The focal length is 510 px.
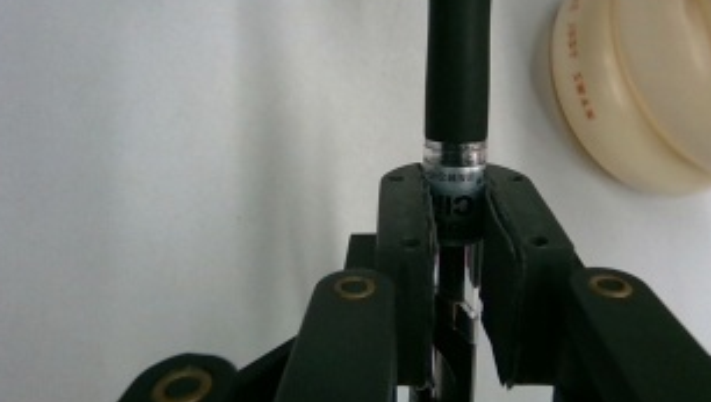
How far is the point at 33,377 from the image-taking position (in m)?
0.128

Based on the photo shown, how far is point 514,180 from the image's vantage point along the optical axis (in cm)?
9.3

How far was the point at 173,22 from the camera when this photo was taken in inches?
5.96

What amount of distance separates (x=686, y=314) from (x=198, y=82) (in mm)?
212

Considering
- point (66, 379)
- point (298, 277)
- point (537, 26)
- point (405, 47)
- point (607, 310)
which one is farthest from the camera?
point (537, 26)

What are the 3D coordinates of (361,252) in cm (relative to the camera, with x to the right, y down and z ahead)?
(0.1, 0.8, 8.5)

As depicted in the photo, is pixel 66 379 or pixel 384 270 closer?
pixel 384 270

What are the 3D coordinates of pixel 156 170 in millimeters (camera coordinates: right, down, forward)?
(-54, -8, 144)

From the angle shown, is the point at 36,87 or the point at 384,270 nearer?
the point at 384,270

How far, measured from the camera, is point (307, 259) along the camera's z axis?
0.154 meters

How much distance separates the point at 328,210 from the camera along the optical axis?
0.521 feet

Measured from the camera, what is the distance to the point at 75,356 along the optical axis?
132 millimetres

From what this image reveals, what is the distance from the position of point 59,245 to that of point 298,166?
0.065 metres

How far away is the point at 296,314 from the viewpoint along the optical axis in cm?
15.1

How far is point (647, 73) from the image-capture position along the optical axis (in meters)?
0.151

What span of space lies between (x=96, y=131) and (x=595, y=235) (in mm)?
176

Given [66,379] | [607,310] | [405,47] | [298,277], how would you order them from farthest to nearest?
[405,47] > [298,277] > [66,379] > [607,310]

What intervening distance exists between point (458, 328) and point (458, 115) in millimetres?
38

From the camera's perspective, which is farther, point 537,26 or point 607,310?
point 537,26

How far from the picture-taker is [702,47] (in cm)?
13.5

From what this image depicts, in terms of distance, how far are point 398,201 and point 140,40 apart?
10.1 centimetres

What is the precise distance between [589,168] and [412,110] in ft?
0.268

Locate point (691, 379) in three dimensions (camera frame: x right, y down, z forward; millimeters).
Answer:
(35, 19, 50)
